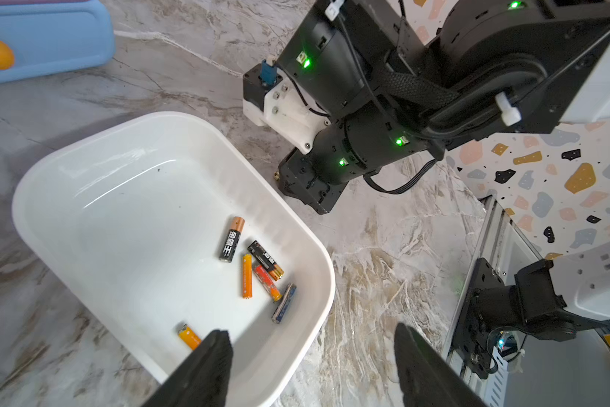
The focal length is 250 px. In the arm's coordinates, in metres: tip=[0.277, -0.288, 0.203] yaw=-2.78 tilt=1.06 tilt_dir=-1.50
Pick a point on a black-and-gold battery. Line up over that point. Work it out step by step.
Black-and-gold battery: at (257, 250)
Where the gripper would land: (224, 348)
Gap right in the image ≈ 0.019 m
Gap up in the image ≈ 0.091 m
Image right, in the arm's axes = (cos(yaw), sin(yaw)) = (cos(-2.78), sin(-2.78)) = (-0.935, -0.354)
Image up, in the arm's axes = (-sin(yaw), cos(yaw)) = (0.354, -0.935)
Move = gap right × image right + gap up × image up = 0.019 × (-0.935, -0.354) + 0.091 × (0.354, -0.935) = (0.014, -0.092) m
Goal = tip + move = (0.277, -0.288) + (0.014, -0.092) = (0.291, -0.380) m
Length of the move = √(0.014² + (-0.092)²) = 0.093 m
Lined up already (within 0.02 m)? 0.093 ≥ 0.02, so no
